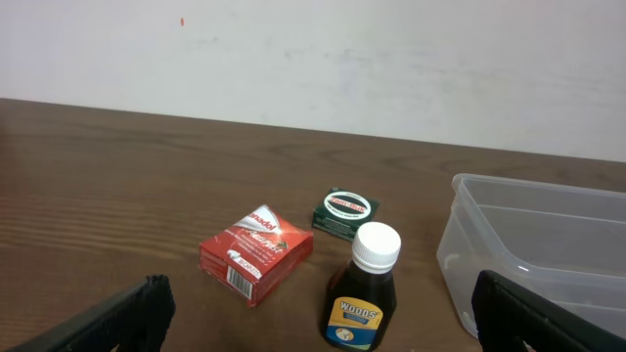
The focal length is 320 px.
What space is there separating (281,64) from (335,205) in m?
0.30

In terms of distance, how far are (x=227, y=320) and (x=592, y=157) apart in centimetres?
77.2

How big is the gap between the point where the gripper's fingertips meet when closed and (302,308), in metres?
0.21

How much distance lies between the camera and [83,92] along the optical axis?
58.3 cm

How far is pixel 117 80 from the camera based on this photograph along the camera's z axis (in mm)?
571

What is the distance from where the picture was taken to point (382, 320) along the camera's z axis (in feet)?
0.75

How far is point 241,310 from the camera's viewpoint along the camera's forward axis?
0.900ft

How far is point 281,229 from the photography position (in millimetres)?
316

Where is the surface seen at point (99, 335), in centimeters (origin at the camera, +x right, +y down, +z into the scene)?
(-4.5, 3.3, 6.5)

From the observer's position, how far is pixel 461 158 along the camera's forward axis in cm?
59.4

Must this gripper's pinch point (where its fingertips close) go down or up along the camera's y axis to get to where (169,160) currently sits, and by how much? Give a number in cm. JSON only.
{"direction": "up", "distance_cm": 5.7}

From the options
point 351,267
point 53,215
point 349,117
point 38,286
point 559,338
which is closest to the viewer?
point 559,338

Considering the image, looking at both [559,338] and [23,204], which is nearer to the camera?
[559,338]

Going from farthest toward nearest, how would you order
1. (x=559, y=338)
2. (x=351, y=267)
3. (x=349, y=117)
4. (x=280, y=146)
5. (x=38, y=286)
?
(x=349, y=117) > (x=280, y=146) > (x=38, y=286) > (x=351, y=267) > (x=559, y=338)

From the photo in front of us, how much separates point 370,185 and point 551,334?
0.41 meters

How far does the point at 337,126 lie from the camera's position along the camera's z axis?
61.6 centimetres

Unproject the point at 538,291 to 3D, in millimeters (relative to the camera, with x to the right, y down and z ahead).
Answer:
(154, 80, 218)

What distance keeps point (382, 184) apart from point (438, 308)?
0.22 m

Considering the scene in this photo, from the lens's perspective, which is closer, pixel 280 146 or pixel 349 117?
pixel 280 146

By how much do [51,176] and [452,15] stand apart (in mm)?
631

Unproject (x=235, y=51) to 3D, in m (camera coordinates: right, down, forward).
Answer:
(-0.139, -0.215, 0.544)

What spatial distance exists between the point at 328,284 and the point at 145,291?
24.6 centimetres

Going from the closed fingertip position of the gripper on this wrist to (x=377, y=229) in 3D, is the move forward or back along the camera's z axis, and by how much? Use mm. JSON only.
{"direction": "forward", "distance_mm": 118}

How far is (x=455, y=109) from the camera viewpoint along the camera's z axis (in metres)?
0.60

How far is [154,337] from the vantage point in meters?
0.09

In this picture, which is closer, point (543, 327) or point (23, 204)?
point (543, 327)

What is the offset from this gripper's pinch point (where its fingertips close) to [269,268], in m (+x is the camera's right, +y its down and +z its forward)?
(-0.039, 0.045, 0.178)
